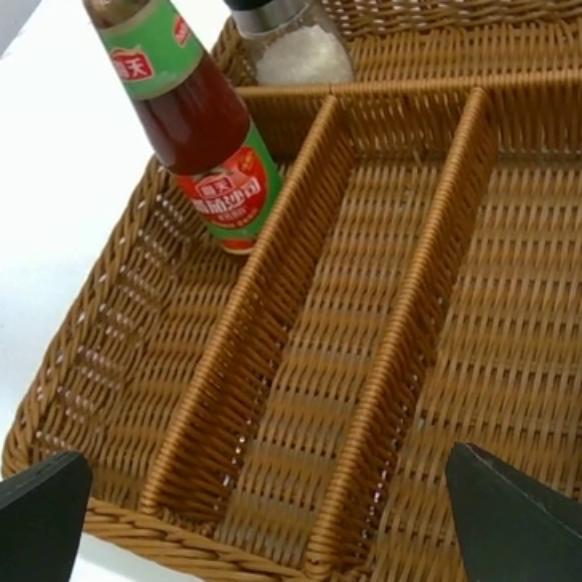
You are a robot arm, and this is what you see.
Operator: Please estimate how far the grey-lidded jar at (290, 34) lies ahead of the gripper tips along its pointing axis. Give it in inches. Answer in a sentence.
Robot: In the gripper's forward direction, the gap from the tips to the grey-lidded jar at (290, 34) measures 12.2 inches.
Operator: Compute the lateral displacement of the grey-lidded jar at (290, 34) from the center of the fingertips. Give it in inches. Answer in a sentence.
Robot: The lateral shift required before the jaws line up with the grey-lidded jar at (290, 34) is 0.3 inches to the right.
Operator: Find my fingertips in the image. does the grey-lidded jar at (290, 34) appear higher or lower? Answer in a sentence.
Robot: In the image, the grey-lidded jar at (290, 34) appears higher than the fingertips.
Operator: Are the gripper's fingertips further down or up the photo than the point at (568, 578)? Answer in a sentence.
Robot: The gripper's fingertips are further up in the photo.
